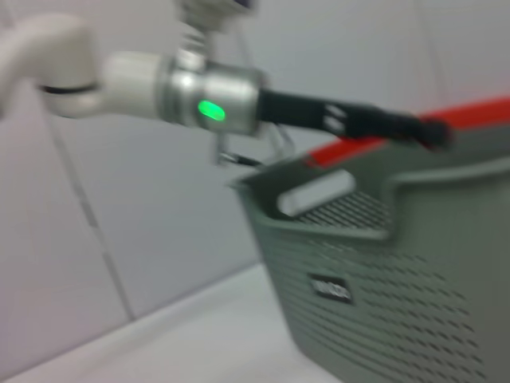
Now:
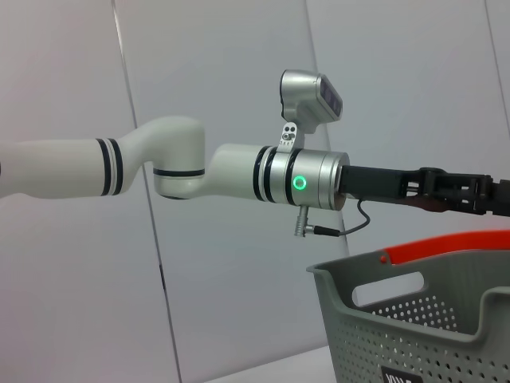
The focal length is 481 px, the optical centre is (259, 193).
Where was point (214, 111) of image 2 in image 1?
[112, 25]
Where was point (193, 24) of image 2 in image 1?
out of view
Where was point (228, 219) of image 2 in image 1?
[149, 144]
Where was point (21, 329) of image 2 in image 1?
out of view
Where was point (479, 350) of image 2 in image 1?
[393, 245]
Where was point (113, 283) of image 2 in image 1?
[35, 231]
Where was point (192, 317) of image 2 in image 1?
[129, 251]
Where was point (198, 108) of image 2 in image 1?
[92, 24]
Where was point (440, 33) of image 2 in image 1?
out of view
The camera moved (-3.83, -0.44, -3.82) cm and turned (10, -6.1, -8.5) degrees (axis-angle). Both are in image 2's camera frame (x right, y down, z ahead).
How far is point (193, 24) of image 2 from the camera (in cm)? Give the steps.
Match in image 1: out of view, so can't triangulate
Estimated depth ≈ 91.4 cm
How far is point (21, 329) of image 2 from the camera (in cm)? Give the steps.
Match in image 1: out of view, so can't triangulate
Estimated depth ≈ 78.9 cm
